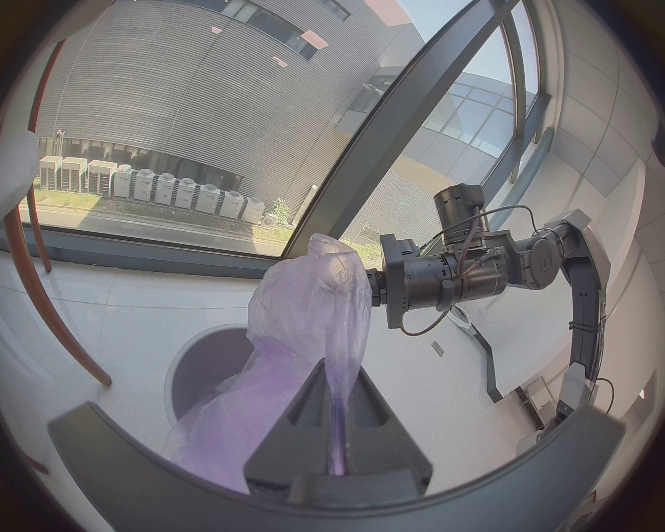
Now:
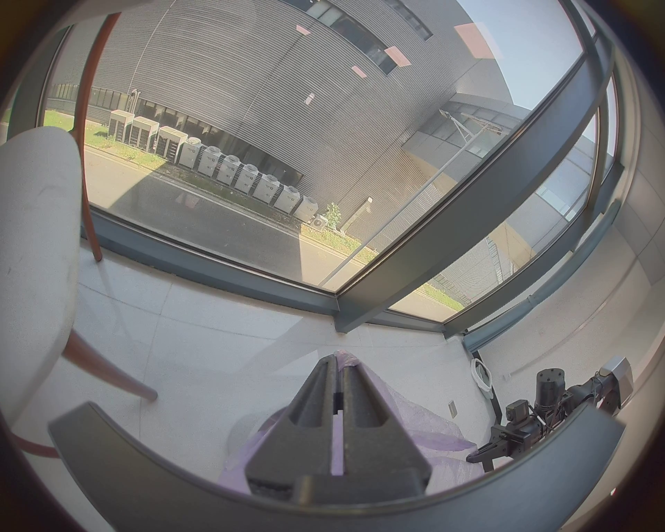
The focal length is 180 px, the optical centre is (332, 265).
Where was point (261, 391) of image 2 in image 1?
hidden
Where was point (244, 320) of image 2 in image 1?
[189, 295]
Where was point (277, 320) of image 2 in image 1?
[224, 291]
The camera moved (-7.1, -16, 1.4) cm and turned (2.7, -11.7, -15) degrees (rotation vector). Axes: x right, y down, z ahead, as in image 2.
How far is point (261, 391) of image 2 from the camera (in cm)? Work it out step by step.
Match in image 1: hidden, so can't triangulate
Estimated depth ≈ 41.5 cm
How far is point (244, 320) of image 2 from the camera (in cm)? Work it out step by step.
Match in image 1: (189, 295)
Lens distortion: too large to triangulate
Estimated depth ≈ 52.0 cm
